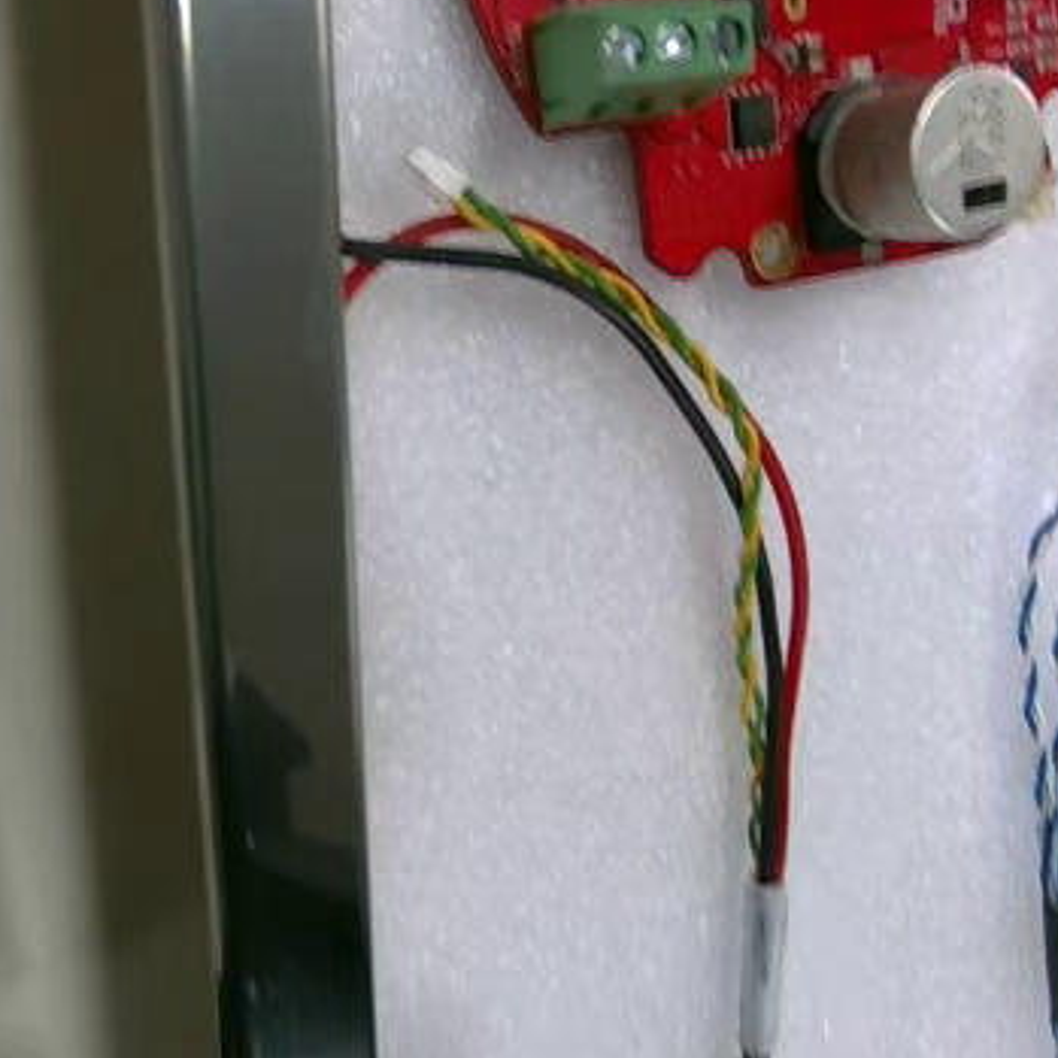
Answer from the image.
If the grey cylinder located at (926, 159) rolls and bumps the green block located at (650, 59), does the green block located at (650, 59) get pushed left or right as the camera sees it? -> left
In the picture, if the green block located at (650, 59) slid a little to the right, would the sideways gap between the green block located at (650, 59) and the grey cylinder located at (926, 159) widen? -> no
